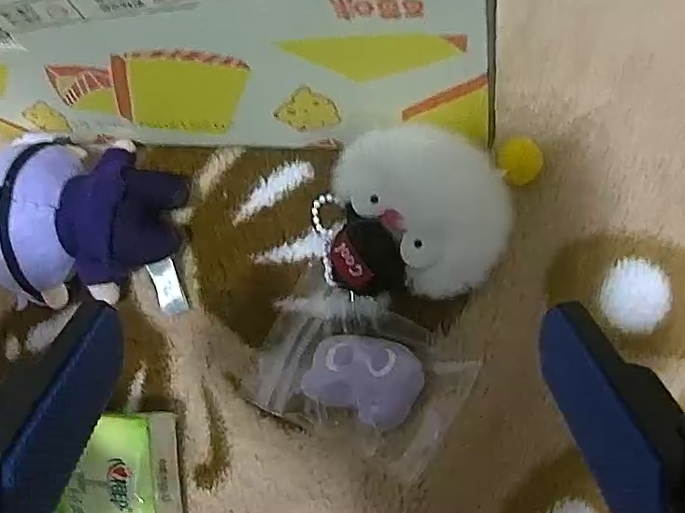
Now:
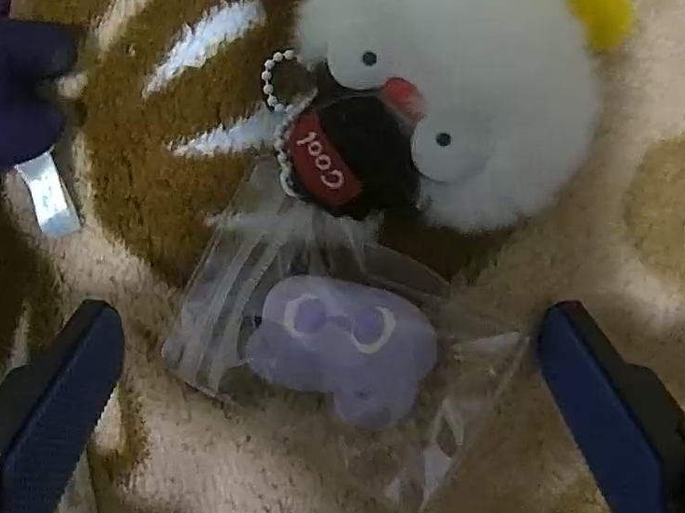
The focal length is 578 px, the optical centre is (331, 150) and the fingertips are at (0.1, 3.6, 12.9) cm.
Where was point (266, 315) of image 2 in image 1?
[315, 360]
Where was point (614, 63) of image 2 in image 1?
[532, 191]
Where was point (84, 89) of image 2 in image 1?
[191, 218]
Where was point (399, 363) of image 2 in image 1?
[399, 382]
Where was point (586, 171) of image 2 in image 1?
[510, 261]
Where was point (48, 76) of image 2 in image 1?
[166, 208]
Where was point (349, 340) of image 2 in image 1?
[367, 369]
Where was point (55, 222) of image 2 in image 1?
[172, 306]
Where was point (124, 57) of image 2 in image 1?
[219, 198]
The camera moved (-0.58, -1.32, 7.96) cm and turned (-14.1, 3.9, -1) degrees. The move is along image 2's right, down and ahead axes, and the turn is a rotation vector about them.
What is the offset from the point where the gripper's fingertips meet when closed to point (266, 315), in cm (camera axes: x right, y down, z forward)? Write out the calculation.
Match in image 1: (315, 360)
Lens distortion: too large to triangulate
Estimated depth ≈ 12.5 cm
Right of the camera ≈ -1.5 cm
Down from the camera ≈ 3.7 cm
From the fingertips = (right, down, depth) - fingertips = (-1.5, 3.7, 12.5) - (0.1, 3.6, 12.9) = (-1.6, 0.1, -0.4) cm
Would the fingertips close on that exact spot? yes
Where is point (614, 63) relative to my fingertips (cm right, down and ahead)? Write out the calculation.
Match in image 1: (532, 191)
Lens distortion: too large to triangulate
Estimated depth ≈ 12.9 cm
Right of the camera ≈ 7.0 cm
Down from the camera ≈ -2.1 cm
From the fingertips = (right, down, depth) - fingertips = (7.0, -2.1, 12.9) - (0.1, 3.6, 12.9) = (6.9, -5.7, 0.0) cm
Would the fingertips close on that exact spot? no
